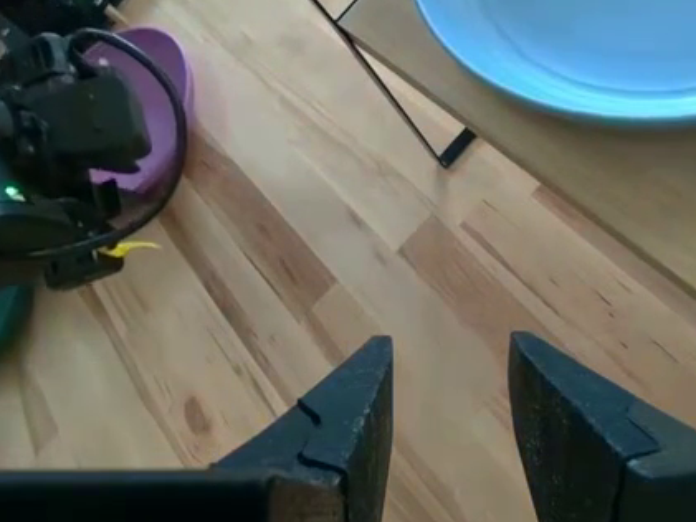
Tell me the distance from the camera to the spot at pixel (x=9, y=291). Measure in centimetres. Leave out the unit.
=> 55.6
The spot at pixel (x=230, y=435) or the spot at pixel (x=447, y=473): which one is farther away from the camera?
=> spot at pixel (x=230, y=435)
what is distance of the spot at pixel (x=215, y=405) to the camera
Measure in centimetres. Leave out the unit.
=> 41.5
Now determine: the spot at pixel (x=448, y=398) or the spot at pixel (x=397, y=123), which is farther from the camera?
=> spot at pixel (x=397, y=123)
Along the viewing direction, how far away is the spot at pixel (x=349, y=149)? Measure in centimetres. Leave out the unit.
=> 42.4
